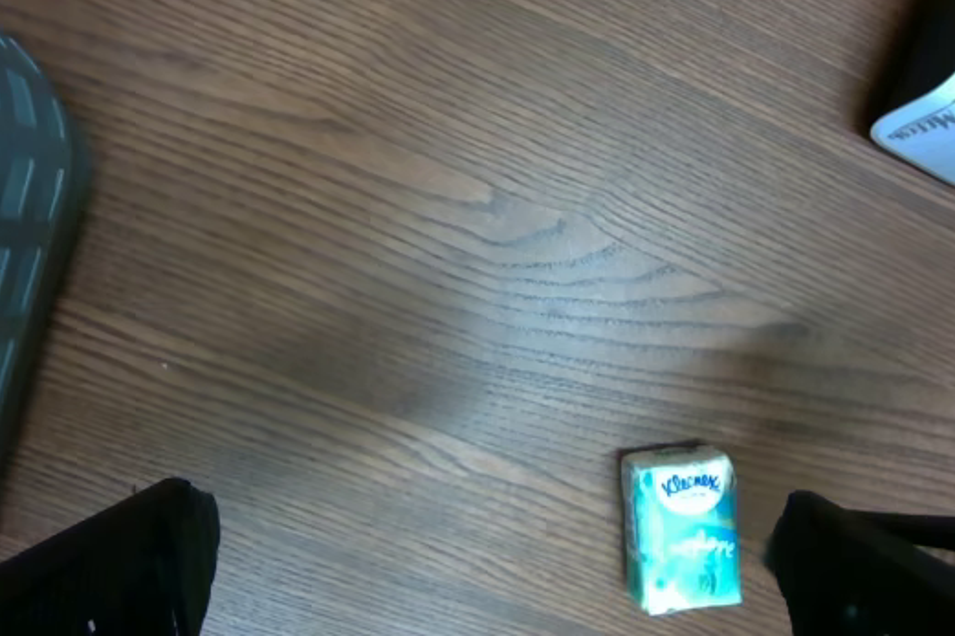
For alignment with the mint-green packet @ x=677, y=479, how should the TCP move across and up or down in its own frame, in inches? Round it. Go 4 inches right and 5 inches down.
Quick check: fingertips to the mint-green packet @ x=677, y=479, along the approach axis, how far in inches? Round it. Something like 6 inches.
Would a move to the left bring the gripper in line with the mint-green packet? no
